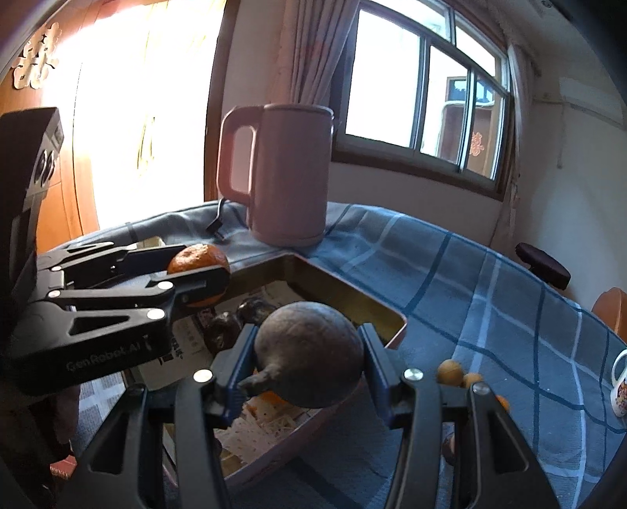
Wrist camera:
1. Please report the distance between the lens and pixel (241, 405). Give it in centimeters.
7.5 centimeters
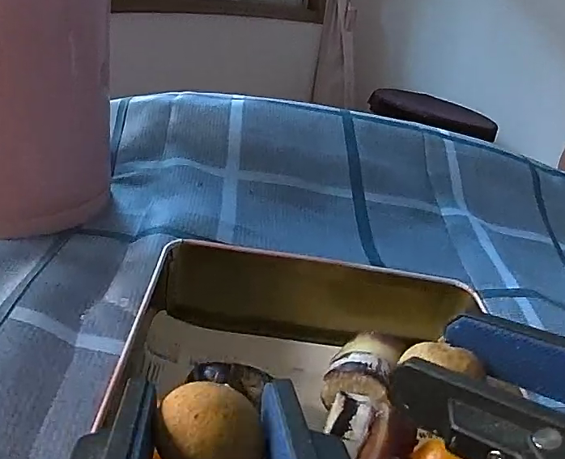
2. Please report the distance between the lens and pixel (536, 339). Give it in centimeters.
12.6 centimeters
